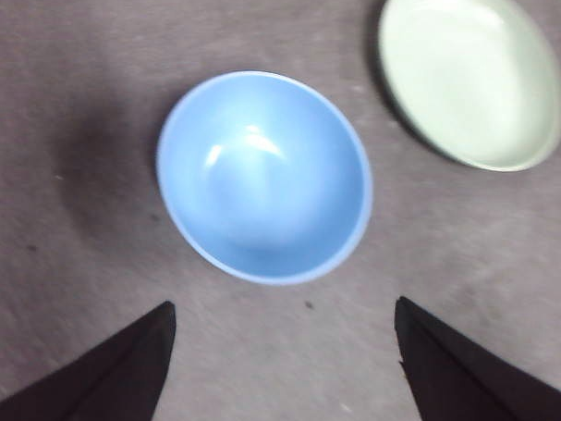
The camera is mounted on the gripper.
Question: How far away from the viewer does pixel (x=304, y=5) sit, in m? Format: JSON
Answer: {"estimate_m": 0.370}

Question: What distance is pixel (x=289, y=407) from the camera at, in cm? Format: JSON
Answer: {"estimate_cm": 28.3}

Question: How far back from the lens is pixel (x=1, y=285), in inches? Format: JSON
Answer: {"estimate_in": 9.8}

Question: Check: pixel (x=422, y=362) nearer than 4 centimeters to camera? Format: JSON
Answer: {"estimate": false}

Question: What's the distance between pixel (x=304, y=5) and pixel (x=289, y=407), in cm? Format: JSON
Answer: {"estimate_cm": 32.5}

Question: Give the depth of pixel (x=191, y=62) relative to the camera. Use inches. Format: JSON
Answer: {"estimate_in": 12.7}

